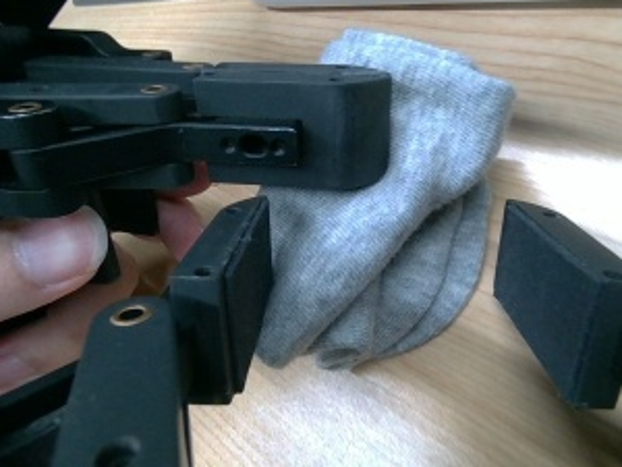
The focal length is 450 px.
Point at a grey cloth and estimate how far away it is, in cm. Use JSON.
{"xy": [380, 245], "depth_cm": 9.3}
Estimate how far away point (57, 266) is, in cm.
7.9
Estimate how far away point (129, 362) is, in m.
0.062
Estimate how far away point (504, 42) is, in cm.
13.6
